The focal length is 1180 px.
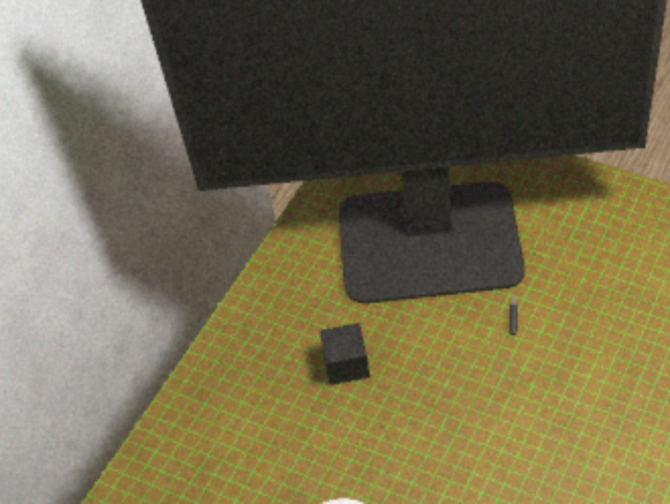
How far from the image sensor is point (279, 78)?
1.254 metres

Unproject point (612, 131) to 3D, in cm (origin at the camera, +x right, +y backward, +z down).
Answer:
(31.5, -133.1, -13.9)

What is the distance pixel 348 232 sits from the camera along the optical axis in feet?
4.881

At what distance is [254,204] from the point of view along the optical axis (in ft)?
6.398

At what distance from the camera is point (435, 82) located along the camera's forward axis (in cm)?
126.5

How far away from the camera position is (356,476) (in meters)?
1.282

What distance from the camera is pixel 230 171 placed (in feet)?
4.455

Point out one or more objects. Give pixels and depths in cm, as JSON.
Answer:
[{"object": "cube", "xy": [344, 354], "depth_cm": 132.8}]

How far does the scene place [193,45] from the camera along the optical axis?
3.995 feet

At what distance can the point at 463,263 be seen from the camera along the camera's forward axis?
1.438m

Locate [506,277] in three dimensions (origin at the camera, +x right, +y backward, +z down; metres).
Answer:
(0.206, -1.418, 0.030)
